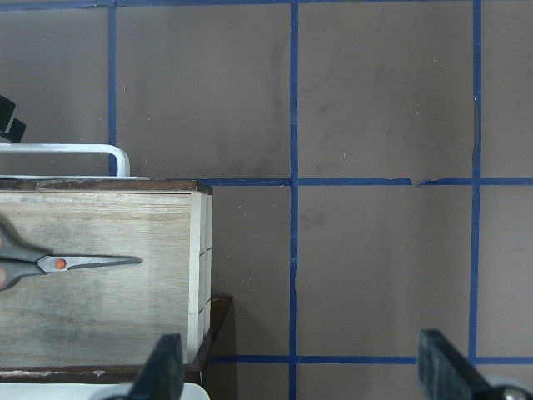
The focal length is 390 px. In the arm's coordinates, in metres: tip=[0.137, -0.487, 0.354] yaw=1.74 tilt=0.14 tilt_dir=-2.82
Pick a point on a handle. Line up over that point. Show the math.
Handle: at (12, 270)
Going straight down, the gripper lands at: (285, 253)
Gap right in the image ≈ -0.278 m
Gap up in the image ≈ 0.001 m
Image right, in the arm's axes = (cos(yaw), sin(yaw)) = (cos(1.74), sin(1.74)) = (-0.168, 0.986)
Image up, in the arm's axes = (-sin(yaw), cos(yaw)) = (-0.986, -0.168)
Move = gap right × image right + gap up × image up = -0.278 × (-0.168, 0.986) + 0.001 × (-0.986, -0.168) = (0.046, -0.274) m
Goal = tip + move = (0.137, -0.487) + (0.046, -0.274) = (0.183, -0.761) m
Length of the move = √(0.046² + (-0.274)²) = 0.278 m
Lined up already (within 0.02 m)? 0.278 ≥ 0.02, so no
